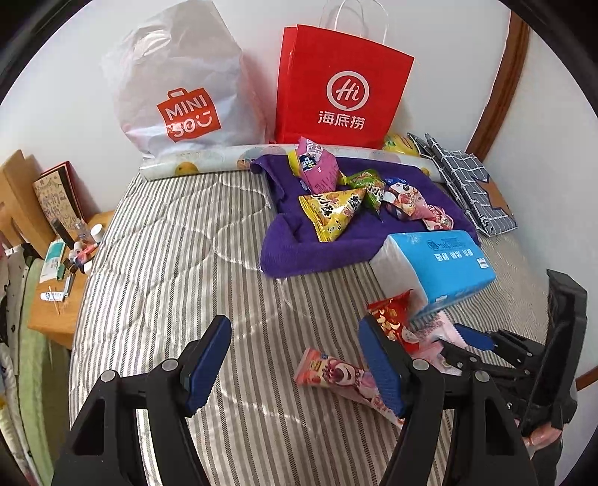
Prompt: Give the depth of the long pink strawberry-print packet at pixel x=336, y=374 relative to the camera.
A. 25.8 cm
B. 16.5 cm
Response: B

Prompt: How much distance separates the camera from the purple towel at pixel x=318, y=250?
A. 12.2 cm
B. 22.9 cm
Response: B

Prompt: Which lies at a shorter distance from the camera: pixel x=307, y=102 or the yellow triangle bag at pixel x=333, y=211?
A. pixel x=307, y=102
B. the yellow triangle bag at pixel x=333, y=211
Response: B

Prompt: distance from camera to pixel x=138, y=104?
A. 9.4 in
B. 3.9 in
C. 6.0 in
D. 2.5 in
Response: A

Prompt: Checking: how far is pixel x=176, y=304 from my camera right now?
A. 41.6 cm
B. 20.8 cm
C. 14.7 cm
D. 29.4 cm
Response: B

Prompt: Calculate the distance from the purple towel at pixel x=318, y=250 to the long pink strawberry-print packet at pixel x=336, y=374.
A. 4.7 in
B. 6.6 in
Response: A

